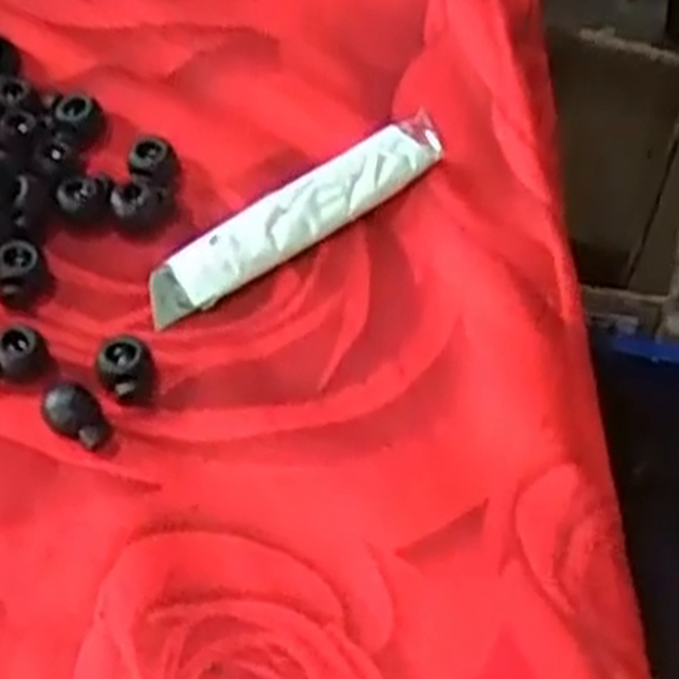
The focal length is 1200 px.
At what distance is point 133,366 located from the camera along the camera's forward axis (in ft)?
1.045

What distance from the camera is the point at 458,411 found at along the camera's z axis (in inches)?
13.00

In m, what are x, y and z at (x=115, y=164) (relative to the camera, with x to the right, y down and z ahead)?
(-0.070, -0.054, 0.373)

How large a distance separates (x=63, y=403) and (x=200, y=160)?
105 millimetres

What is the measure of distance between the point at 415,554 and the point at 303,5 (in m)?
0.221

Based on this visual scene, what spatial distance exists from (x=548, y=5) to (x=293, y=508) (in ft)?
2.172

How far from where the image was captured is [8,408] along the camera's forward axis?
315 millimetres

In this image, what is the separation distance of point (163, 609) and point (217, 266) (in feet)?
0.358

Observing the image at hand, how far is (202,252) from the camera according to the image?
349mm

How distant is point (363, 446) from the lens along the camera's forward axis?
318mm

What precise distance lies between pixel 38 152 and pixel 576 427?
18.0 cm

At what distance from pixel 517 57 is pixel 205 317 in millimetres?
151

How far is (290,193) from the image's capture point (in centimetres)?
36.1

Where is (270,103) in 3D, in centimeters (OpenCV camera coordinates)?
(-2.3, -7.8, 39.9)

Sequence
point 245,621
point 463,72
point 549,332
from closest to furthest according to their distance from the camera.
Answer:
point 245,621 < point 549,332 < point 463,72

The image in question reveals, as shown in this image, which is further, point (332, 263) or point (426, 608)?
point (332, 263)

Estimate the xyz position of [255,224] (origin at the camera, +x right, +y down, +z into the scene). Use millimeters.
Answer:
(-25, -34, 354)

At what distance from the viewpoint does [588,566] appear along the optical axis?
30.2 cm

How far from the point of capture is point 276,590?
28.9 centimetres

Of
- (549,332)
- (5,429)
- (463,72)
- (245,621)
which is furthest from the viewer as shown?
(463,72)

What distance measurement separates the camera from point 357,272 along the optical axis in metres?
0.350

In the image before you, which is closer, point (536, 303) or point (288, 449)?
point (288, 449)

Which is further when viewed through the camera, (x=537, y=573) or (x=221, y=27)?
(x=221, y=27)
